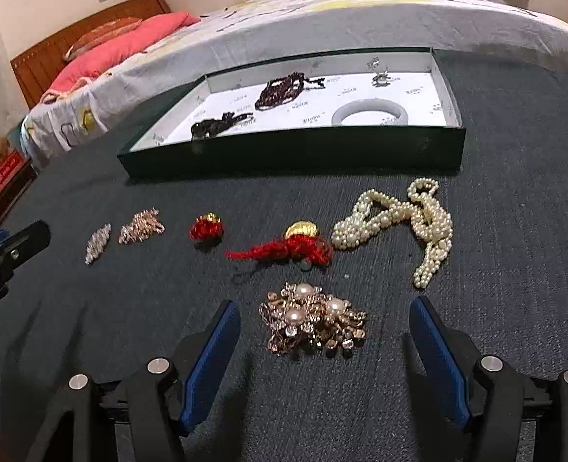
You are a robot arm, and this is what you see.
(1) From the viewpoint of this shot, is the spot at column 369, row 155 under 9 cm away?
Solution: no
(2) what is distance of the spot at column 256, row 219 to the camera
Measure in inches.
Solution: 8.2
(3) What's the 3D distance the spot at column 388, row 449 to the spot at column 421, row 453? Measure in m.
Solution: 0.014
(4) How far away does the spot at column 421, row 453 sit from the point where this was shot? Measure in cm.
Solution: 8.9
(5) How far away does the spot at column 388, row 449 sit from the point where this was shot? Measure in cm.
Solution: 9.5
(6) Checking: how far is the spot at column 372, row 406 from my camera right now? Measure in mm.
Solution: 110
